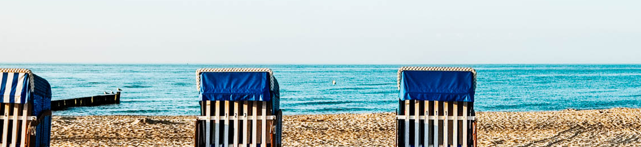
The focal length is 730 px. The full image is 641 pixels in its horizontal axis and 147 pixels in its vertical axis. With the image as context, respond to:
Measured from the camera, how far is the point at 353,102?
1742 inches

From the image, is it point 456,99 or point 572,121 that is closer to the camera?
point 456,99

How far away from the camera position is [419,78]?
9.65 m

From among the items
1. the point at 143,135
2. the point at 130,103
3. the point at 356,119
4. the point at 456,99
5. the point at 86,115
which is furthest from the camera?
the point at 130,103

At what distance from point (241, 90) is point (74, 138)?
9405mm

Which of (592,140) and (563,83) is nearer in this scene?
(592,140)

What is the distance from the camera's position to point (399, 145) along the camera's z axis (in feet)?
32.5

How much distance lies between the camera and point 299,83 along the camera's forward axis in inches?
2903

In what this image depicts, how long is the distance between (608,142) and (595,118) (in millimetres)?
7103

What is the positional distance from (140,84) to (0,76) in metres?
61.8

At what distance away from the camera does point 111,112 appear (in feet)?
114

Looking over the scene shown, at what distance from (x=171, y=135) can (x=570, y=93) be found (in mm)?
41421

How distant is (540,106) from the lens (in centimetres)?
3979

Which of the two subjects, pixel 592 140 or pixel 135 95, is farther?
pixel 135 95

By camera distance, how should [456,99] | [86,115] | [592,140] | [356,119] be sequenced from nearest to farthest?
[456,99], [592,140], [356,119], [86,115]

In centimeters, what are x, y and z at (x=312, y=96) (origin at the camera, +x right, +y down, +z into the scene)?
(-44, 158, 4974)

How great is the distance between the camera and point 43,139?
11.1 metres

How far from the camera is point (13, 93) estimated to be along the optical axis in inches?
413

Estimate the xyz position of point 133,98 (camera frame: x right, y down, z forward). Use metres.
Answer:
(-11.58, 1.57, 48.08)

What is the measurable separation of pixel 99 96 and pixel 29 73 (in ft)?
100

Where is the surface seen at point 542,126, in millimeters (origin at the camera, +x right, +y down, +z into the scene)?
(6142, 1476, 19537)

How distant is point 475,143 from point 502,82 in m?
67.7

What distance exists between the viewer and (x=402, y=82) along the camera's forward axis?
9.71 meters
